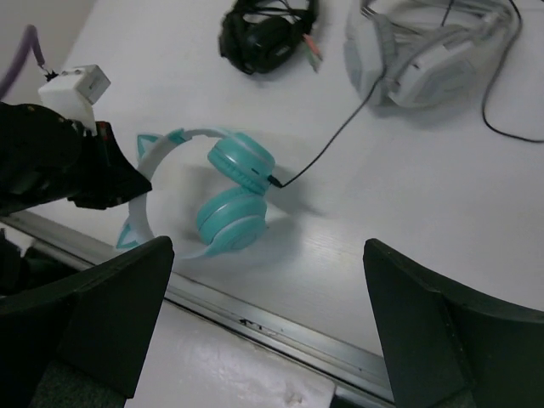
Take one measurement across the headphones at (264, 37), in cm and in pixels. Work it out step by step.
Real size: about 13.1 cm
Edges: (219, 37), (303, 37)
Size in the image = 303 - 219 = 84 px
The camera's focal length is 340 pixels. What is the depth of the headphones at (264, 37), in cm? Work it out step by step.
Distance from the camera = focal length * real size / size in the image = 340 * 13.1 / 84 = 53.0 cm
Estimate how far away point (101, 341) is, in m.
0.091
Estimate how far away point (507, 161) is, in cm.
38.3
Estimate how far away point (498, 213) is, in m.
0.371
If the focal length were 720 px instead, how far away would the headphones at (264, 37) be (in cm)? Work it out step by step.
Distance from the camera = focal length * real size / size in the image = 720 * 13.1 / 84 = 112.3 cm
